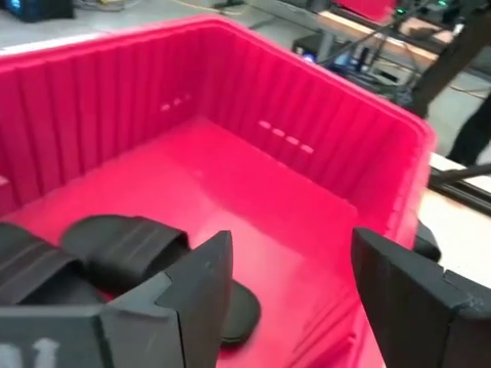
The side-to-side move that centers the gripper on the strap at (4,280) is 0.264m left.
The forward offset of the strap at (4,280) from the gripper's fingertips along the gripper's axis is 0.170m.
To point straight at the strap at (4,280), the robot's hand shifts in its camera picture down.
